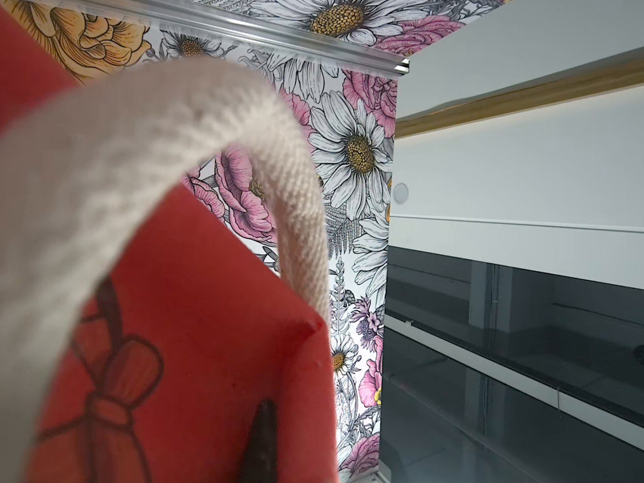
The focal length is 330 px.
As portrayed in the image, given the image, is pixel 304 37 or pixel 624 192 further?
pixel 624 192

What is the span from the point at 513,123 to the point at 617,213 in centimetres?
57.4

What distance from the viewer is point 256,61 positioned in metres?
0.681

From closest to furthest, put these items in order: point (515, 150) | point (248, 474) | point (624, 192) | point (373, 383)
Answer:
point (248, 474)
point (373, 383)
point (624, 192)
point (515, 150)

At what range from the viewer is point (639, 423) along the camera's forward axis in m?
1.440

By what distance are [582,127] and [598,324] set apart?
147.8cm

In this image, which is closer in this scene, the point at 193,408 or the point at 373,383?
the point at 193,408

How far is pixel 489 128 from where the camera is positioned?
187.8cm

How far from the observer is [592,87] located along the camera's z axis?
4.831 ft

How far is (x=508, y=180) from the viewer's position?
182.2 cm

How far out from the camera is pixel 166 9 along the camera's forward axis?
1.823 feet

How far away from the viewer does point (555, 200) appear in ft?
5.409

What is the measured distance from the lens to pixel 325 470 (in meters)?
0.070

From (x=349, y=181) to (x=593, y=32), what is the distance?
135.9 centimetres

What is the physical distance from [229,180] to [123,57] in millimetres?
277

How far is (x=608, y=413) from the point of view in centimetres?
151.5

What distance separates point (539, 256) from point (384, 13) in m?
1.485

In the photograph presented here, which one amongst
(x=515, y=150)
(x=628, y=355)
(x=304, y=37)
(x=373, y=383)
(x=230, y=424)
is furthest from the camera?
(x=628, y=355)

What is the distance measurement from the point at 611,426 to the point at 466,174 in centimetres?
122.2

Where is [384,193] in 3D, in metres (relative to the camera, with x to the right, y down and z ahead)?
(0.161, -0.124, 0.920)

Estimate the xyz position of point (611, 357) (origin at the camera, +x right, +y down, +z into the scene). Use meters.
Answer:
(1.796, 0.678, 2.366)

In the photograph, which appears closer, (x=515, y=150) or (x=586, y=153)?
(x=586, y=153)

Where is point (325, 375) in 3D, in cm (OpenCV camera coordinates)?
(0.0, 3.3, 9.0)
